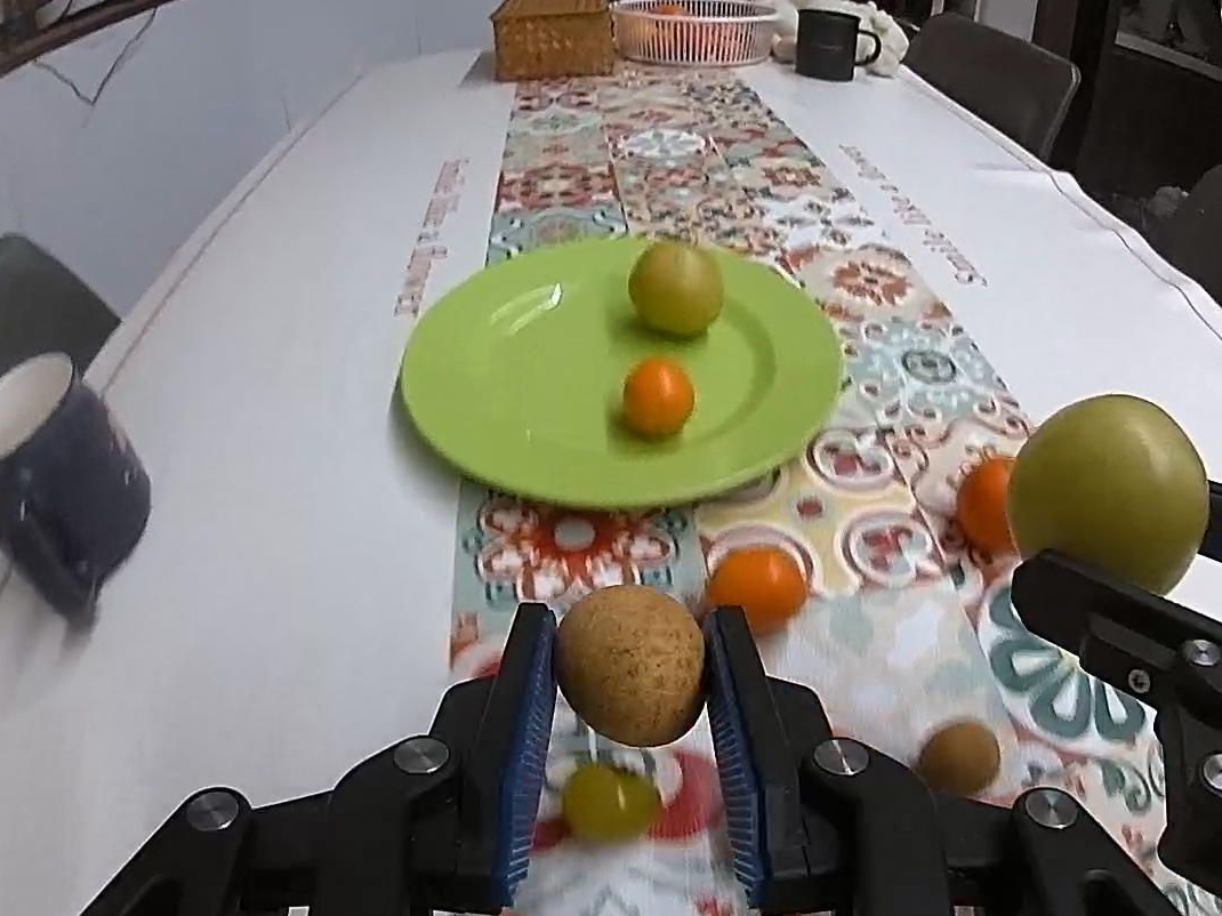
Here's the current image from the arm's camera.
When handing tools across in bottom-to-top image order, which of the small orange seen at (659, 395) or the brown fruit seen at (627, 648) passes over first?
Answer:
the brown fruit
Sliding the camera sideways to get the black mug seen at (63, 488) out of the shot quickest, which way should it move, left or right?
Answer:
right
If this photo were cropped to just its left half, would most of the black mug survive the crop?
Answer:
yes
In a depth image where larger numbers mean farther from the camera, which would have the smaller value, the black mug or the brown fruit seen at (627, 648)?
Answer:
the brown fruit
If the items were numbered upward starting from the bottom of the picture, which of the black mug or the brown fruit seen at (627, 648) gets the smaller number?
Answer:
the brown fruit
